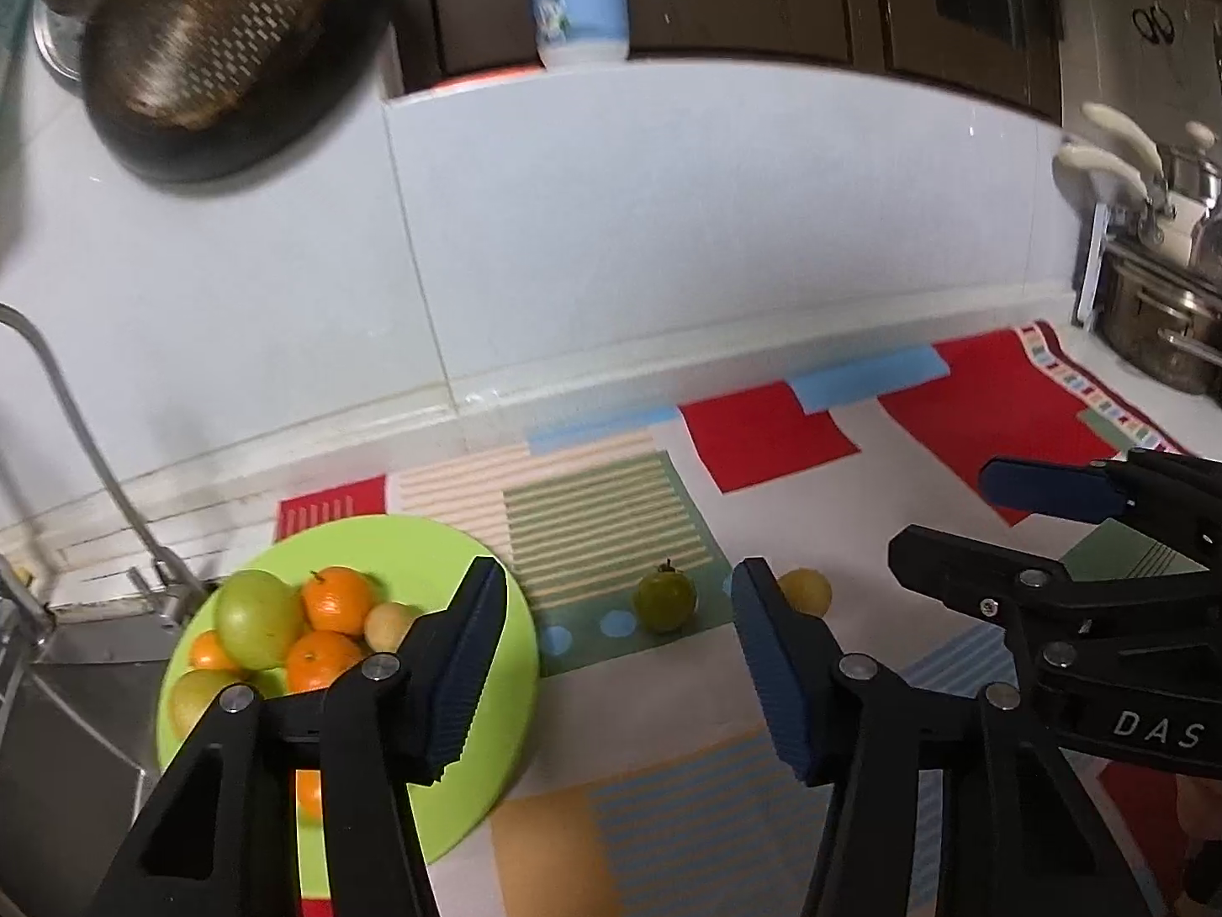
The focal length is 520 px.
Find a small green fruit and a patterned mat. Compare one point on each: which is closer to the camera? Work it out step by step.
Small green fruit: pixel (664, 599), depth ≈ 21.8 cm
Patterned mat: pixel (608, 513), depth ≈ 29.4 cm
Compare the depths: 21.8 < 29.4
Closer: small green fruit
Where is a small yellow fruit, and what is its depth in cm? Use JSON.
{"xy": [807, 591], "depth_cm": 20.9}
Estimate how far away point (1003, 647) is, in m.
0.180
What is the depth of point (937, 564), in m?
0.110
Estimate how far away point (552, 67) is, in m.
0.259
